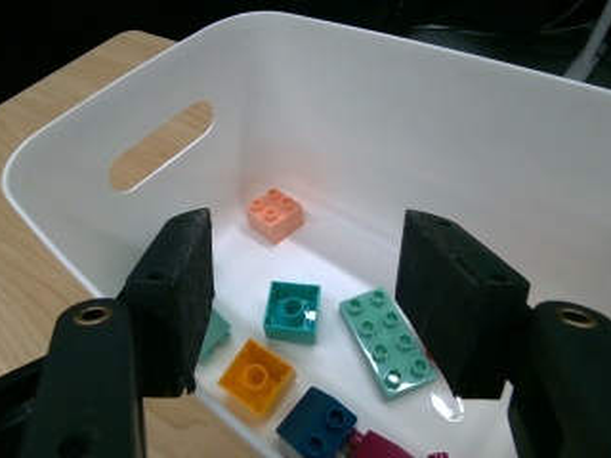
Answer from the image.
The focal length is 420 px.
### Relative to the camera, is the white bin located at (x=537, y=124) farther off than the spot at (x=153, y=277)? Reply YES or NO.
YES

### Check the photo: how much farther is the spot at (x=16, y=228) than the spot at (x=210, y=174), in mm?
61

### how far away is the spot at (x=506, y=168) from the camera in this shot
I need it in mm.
216

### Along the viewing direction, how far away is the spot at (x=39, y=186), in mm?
187

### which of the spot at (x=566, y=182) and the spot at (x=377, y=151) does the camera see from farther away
spot at (x=377, y=151)

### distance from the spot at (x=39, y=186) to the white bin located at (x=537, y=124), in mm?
232

